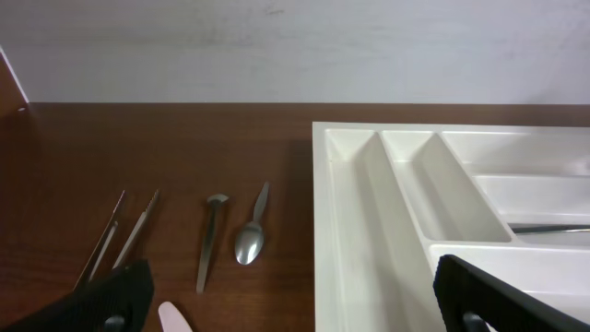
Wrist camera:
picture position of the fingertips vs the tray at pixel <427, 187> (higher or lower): lower
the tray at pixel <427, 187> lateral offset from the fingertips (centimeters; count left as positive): -17.4
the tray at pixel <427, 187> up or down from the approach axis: down
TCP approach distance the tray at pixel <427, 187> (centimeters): 27.3
